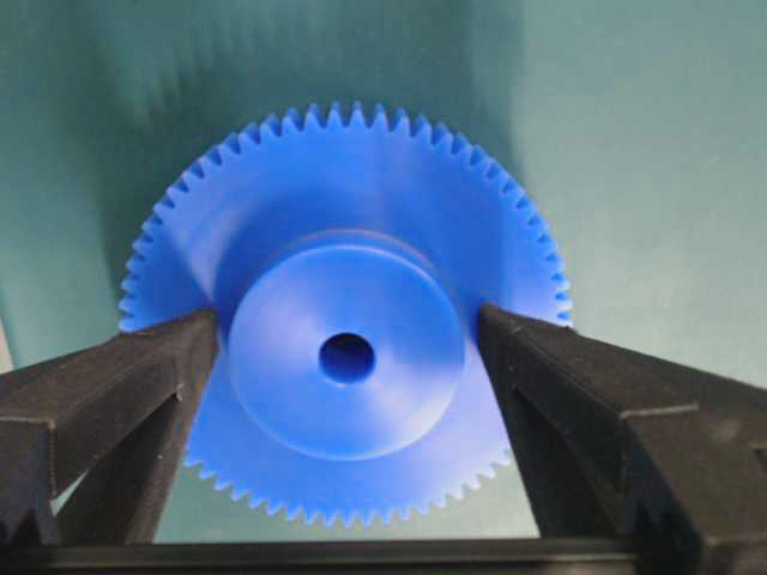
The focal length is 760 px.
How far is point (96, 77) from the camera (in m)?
0.17
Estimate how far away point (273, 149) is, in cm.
15.9
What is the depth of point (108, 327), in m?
0.19
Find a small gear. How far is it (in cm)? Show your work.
Pixel: (348, 324)
Endpoints: (259, 125), (444, 502)
Apparent size = √((444 - 259)² + (502 - 125)²) = 420 px
Physical size ≈ 9.6 cm
Distance from the camera = focal length × physical size / apparent size = 760 × 9.6 / 420 = 17.4 cm
